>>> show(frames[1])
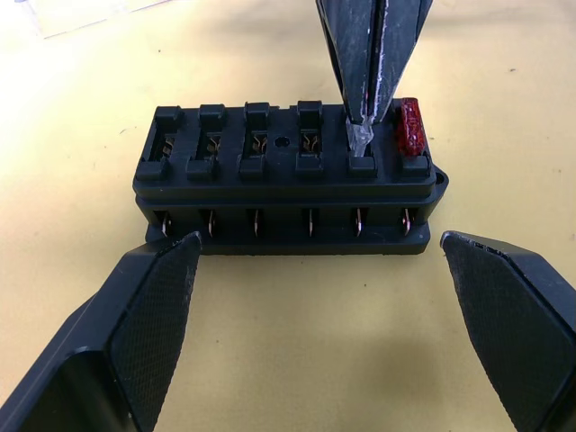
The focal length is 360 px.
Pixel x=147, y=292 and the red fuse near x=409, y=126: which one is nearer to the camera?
pixel x=147, y=292
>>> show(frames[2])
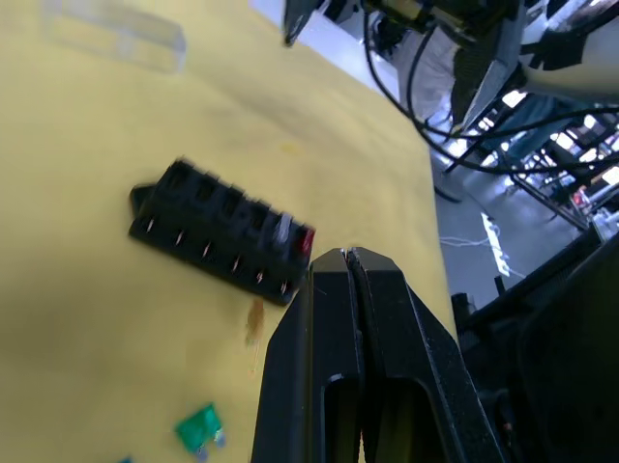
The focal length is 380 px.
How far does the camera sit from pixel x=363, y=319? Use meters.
0.069
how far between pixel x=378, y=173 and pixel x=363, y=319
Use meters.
0.322
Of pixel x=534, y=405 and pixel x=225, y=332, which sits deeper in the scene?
pixel x=534, y=405
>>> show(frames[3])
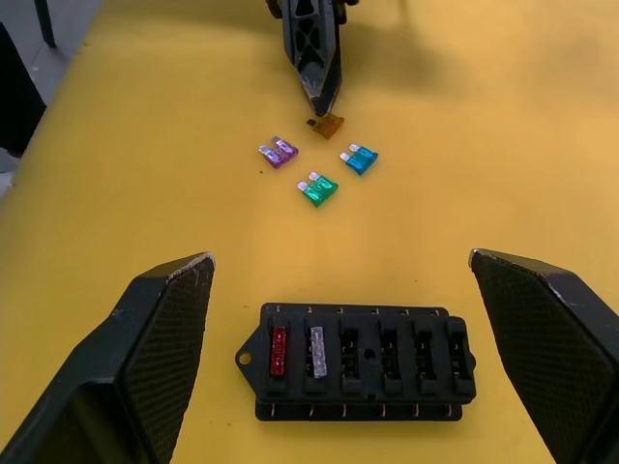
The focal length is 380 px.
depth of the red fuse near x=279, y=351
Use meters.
0.146
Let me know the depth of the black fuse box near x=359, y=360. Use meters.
0.152
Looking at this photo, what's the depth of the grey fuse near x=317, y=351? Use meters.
0.148
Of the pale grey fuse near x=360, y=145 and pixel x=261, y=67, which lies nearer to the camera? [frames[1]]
pale grey fuse near x=360, y=145
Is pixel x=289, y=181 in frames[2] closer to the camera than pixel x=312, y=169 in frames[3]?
Nope
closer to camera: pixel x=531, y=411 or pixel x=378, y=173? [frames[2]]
pixel x=531, y=411
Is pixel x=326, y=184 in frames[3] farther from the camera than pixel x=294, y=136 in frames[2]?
Nope
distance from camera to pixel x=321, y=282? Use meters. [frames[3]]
0.191
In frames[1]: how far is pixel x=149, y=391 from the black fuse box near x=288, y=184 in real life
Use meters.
0.061
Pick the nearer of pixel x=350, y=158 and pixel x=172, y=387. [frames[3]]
pixel x=172, y=387
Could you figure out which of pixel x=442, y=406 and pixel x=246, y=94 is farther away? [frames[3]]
pixel x=246, y=94
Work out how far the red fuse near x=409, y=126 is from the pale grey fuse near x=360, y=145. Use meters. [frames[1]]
0.016
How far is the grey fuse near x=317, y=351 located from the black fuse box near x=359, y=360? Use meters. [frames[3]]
0.018
